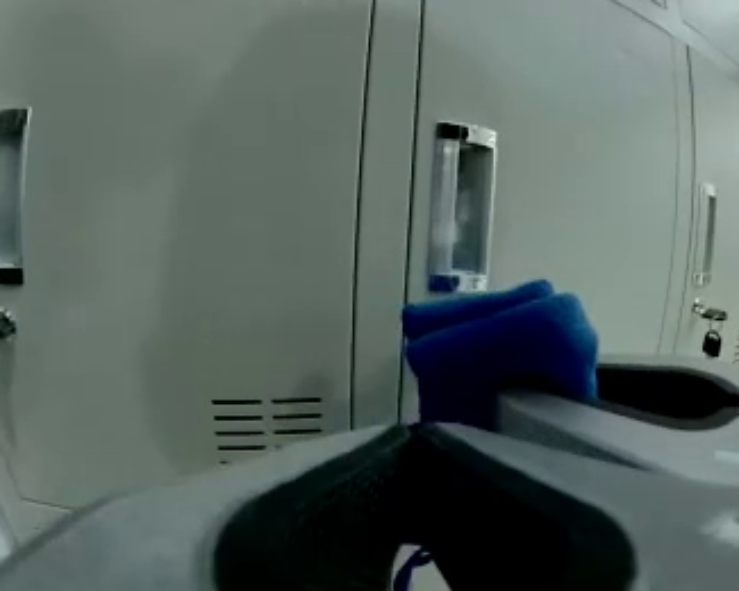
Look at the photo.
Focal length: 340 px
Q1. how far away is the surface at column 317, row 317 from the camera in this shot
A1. Estimated at 20.3 cm.

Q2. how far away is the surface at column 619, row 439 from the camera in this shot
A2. Estimated at 7.9 cm.

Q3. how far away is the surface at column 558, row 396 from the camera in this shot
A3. Estimated at 11.3 cm.

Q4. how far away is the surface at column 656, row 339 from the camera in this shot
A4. Estimated at 26.3 cm.

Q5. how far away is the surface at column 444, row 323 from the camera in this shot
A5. Estimated at 14.4 cm.

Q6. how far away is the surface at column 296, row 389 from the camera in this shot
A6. Estimated at 21.1 cm.

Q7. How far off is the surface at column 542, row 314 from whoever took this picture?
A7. 11.8 cm, roughly.

